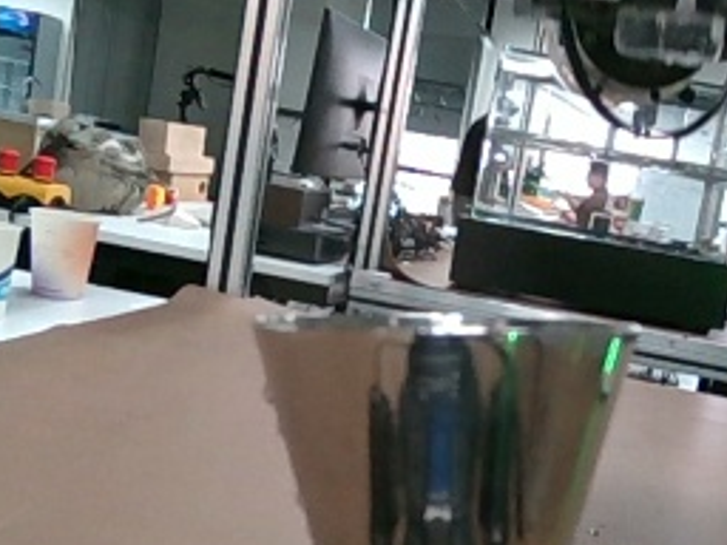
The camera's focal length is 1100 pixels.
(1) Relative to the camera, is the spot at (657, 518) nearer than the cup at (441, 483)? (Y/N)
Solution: N
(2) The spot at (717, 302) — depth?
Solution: 74.0 inches
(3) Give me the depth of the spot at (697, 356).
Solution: 69.3 inches
